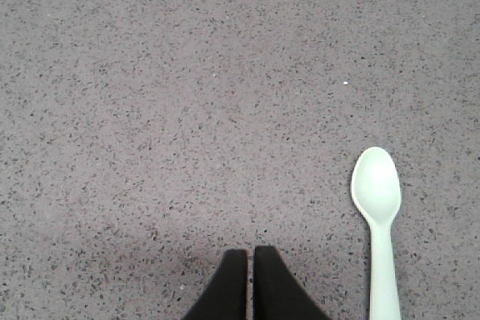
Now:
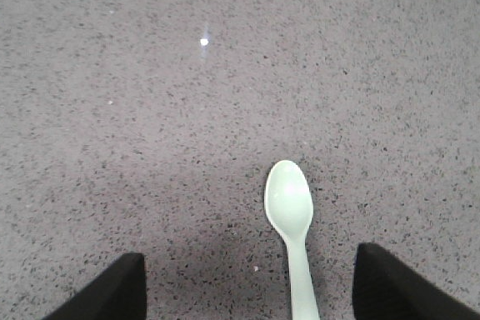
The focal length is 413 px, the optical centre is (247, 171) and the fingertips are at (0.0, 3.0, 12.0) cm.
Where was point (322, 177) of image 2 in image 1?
[412, 173]
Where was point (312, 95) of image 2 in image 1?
[407, 97]
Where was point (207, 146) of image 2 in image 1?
[298, 126]
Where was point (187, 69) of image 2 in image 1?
[287, 57]
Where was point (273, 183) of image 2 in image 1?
[363, 167]
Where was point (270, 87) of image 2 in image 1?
[365, 84]
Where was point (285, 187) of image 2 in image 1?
[374, 172]
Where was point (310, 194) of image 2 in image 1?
[399, 185]
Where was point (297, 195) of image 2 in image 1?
[385, 181]
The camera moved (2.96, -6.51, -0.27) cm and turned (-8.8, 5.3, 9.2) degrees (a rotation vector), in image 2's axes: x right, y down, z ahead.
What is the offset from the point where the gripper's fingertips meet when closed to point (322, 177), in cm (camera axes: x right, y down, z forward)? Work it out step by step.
In image 1: (412, 173)
Lens distortion: small
Corrected for the turn = (412, 173) rotated by (8.8, -5.3, -9.2) degrees = (365, 87)
Parallax in y = 87 − 177 = -90 px
Pixels from centre = 87 − 171 = -84 px
Depth = (focal length × move down − pixels from centre × move ahead) ÷ parallax = (413 × (-6.51) − (-84) × (-0.27)) ÷ (-90) = (-2688.63 − 22.68) ÷ (-90) = -2711.31 ÷ (-90) = 30.1 cm
Right of the camera = (x − centre x) × depth ÷ focal length = (322 − 247) × 30.1 ÷ 413 = 5.5 cm
Down from the camera = (y − centre y) × depth ÷ focal length = (177 − 171) × 30.1 ÷ 413 = 0.4 cm
From the fingertips = (right, down, depth) − fingertips = (5.5, 0.4, 30.1) − (0.0, 3.0, 12.0) = (5.5, -2.6, 18.1) cm
Would closing now pinch that exact spot? no
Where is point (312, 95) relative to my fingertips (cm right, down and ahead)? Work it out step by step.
In image 1: (407, 97)
Lens distortion: small
Corrected for the turn = (407, 97) rotated by (8.8, -5.3, -9.2) degrees = (352, 10)
Parallax in y = 10 − 95 = -85 px
Pixels from centre = 10 − 171 = -161 px
Depth = (focal length × move down − pixels from centre × move ahead) ÷ parallax = (413 × (-6.51) − (-161) × (-0.27)) ÷ (-85) = (-2688.63 − 43.47) ÷ (-85) = -2732.1 ÷ (-85) = 32.1 cm
Right of the camera = (x − centre x) × depth ÷ focal length = (312 − 247) × 32.1 ÷ 413 = 5.1 cm
Down from the camera = (y − centre y) × depth ÷ focal length = (95 − 171) × 32.1 ÷ 413 = -5.9 cm
From the fingertips = (right, down, depth) − fingertips = (5.1, -5.9, 32.1) − (0.0, 3.0, 12.0) = (5.1, -8.9, 20.1) cm
Would closing now pinch that exact spot? no
